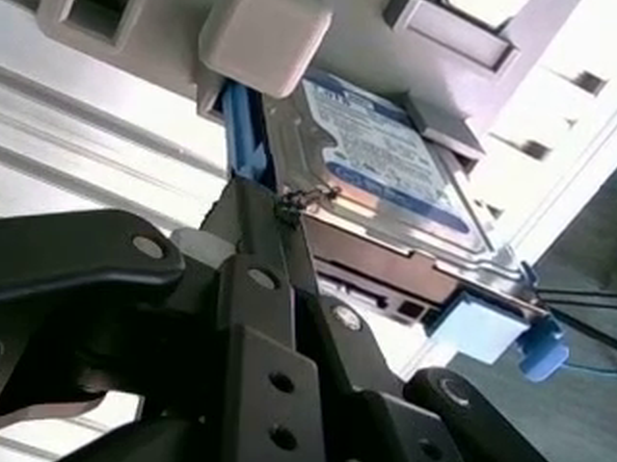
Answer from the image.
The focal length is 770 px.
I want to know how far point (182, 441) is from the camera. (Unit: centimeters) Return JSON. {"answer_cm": 8.5}
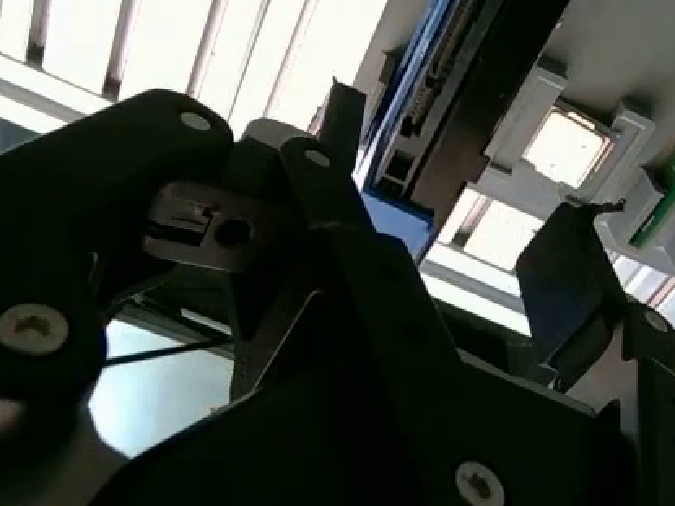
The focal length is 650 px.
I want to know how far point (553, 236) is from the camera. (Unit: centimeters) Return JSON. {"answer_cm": 14.8}
